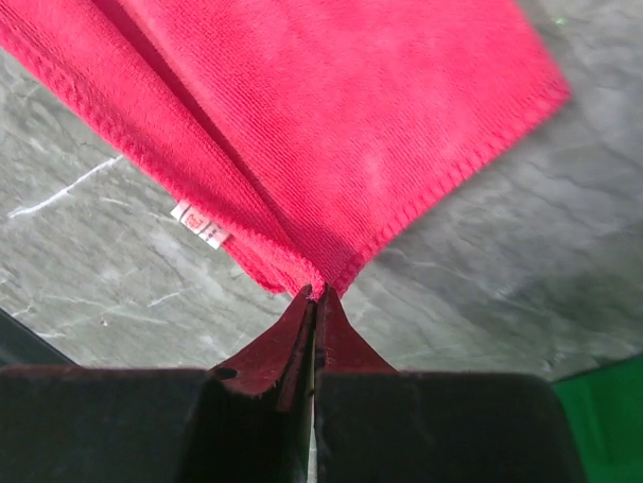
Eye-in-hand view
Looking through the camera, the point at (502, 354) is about 18.5cm away.
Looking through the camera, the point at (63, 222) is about 23.1cm away.
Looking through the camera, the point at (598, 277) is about 15.2cm away.
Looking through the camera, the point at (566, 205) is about 14.1cm away.
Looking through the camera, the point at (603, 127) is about 12.5cm away.
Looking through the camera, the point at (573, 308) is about 16.2cm away.
